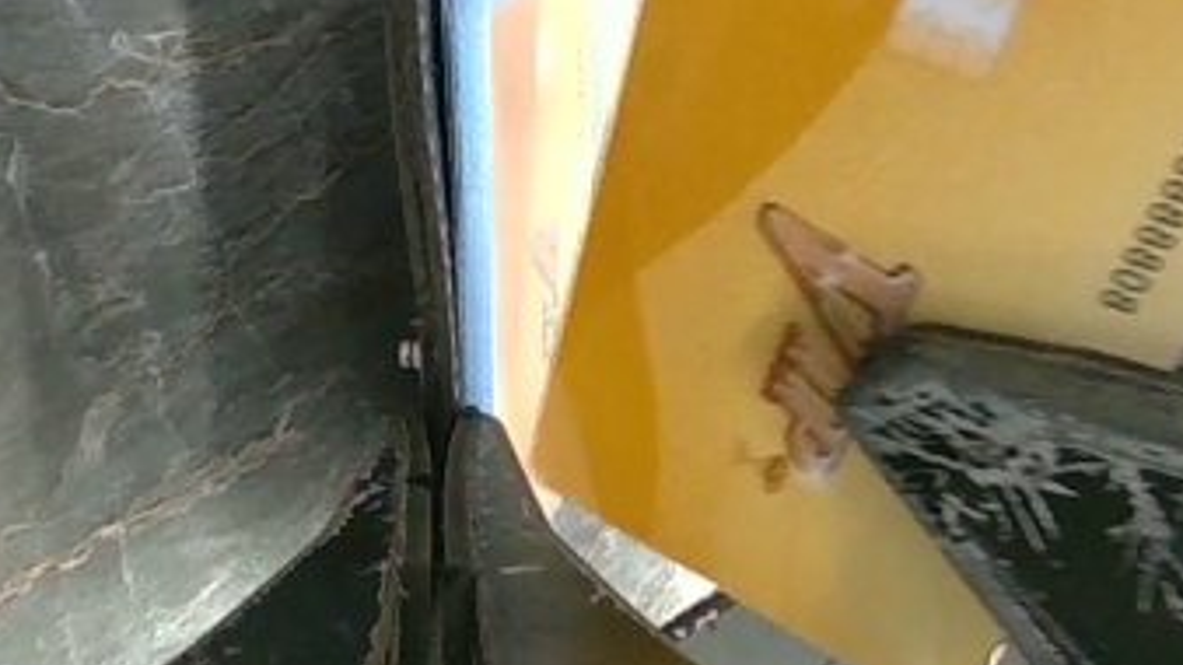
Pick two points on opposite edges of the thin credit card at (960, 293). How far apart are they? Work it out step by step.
Real span ≈ 5.3 cm
Edge pixels: (605, 167), (1156, 363)
Span in the image = √((1156 - 605)² + (363 - 167)²) = 585 px
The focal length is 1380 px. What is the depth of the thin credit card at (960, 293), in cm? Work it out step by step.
Distance = focal length · real span / span in the image = 1380 · 5.3 / 585 = 12.5 cm
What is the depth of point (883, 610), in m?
0.144
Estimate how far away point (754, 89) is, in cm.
12.6
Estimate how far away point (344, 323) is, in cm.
20.5
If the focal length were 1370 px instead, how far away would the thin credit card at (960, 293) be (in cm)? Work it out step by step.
Distance = focal length · real span / span in the image = 1370 · 5.3 / 585 = 12.4 cm
